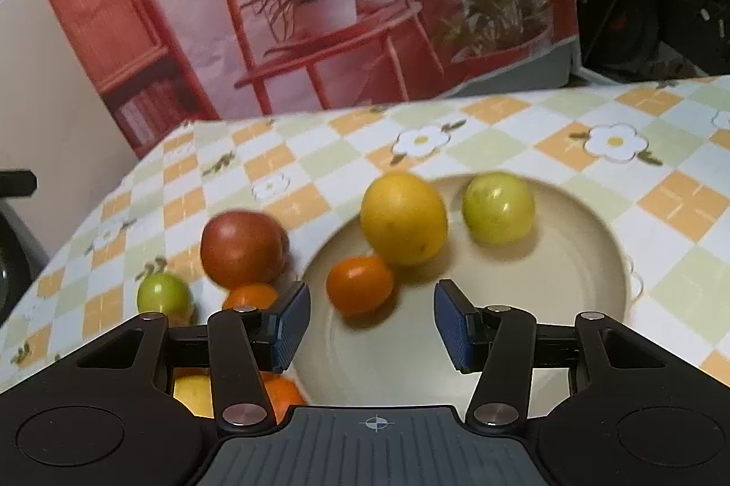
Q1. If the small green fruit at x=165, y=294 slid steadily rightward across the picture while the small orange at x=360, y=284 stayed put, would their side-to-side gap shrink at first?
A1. yes

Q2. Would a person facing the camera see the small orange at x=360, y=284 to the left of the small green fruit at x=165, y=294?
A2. yes

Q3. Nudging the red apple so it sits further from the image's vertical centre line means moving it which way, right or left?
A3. left

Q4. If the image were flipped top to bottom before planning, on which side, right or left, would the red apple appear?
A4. left

